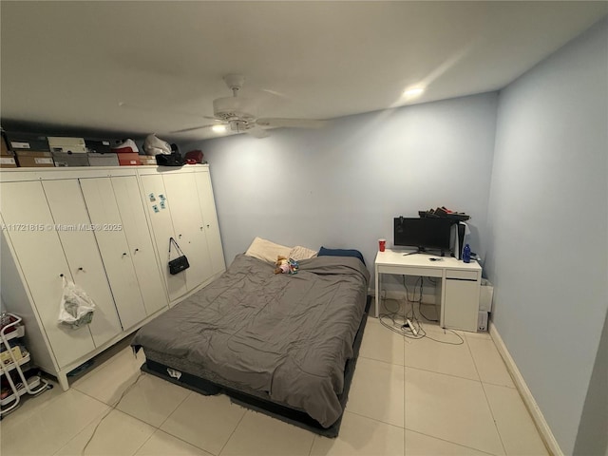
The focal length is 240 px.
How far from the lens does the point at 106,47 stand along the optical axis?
1096 mm

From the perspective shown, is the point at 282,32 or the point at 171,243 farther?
the point at 171,243

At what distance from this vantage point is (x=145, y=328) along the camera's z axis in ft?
7.19

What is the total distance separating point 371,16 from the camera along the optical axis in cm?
102

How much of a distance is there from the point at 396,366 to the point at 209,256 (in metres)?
3.00

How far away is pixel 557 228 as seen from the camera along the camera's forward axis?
1444 mm

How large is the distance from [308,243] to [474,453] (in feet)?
8.31

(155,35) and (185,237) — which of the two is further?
(185,237)

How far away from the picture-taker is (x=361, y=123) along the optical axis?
113 inches

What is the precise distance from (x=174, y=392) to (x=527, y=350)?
278cm

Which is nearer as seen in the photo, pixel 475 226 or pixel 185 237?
pixel 475 226

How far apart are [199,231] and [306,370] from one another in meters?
2.74

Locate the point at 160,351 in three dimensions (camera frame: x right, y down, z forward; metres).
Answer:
(-1.21, 1.04, 2.03)

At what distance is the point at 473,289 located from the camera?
93.7 inches

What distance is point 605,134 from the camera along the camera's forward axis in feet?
3.70

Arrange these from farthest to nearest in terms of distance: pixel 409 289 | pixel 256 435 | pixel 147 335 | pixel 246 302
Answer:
pixel 409 289
pixel 246 302
pixel 147 335
pixel 256 435

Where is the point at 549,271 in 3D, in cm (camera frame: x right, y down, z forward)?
(154, 27, 151)

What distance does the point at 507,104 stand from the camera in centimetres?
214

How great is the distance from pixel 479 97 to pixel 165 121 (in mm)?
3154

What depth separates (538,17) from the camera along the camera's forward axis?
112 centimetres

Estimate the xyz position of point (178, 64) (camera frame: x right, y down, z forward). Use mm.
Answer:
(-685, -892, 1312)

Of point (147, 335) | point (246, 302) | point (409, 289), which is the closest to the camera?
point (147, 335)

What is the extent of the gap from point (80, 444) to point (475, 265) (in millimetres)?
3553
